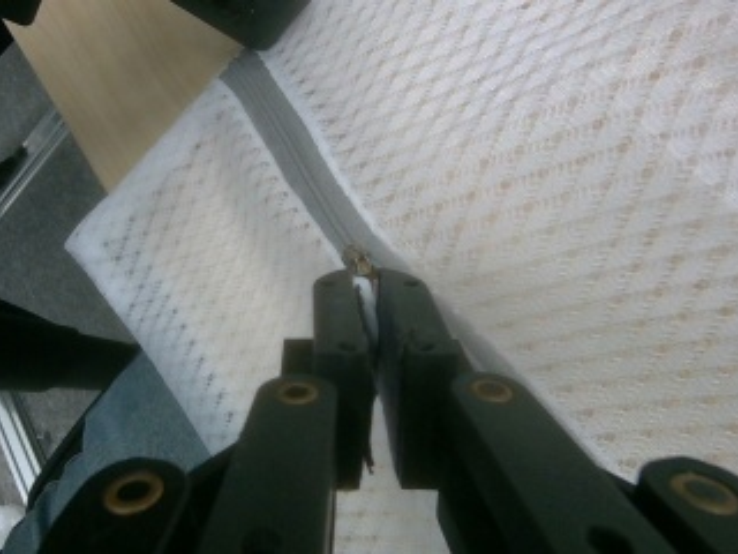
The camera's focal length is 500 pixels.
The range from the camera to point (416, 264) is 14.7 cm.
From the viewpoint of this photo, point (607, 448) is 12.9 cm away.
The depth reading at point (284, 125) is 16.3 cm.
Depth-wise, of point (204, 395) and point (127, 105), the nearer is point (204, 395).
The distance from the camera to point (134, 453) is 21.8 cm.
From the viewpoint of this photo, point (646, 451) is 12.6 cm away.
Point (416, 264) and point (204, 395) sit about 8.1 cm from each other.
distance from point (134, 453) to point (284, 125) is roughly 16.2 cm
